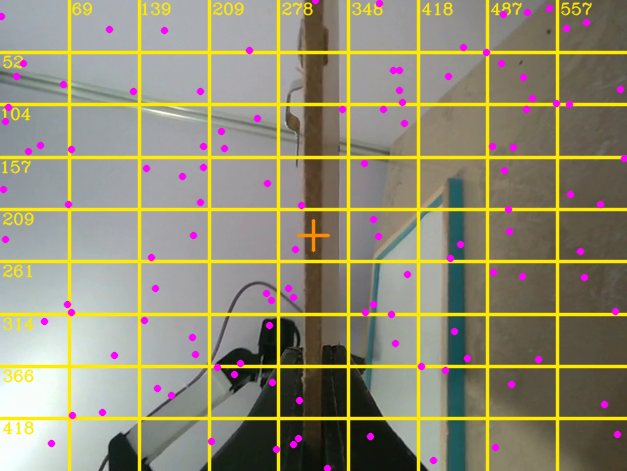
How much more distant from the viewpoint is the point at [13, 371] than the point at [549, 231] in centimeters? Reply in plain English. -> Looks like 49.8 cm.
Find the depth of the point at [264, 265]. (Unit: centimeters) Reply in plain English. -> Looks like 91.5 cm.
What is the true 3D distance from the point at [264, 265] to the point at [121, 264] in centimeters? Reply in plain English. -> Straight line: 32.3 cm.
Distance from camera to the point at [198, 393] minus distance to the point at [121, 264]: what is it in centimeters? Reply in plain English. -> -22.2 cm, approximately.
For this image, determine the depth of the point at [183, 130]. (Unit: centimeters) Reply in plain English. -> The depth is 90.6 cm.
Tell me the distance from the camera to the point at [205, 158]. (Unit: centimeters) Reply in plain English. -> It's about 90.9 cm away.
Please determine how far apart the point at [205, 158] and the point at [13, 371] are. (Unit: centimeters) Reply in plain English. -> The distance is about 62.8 cm.
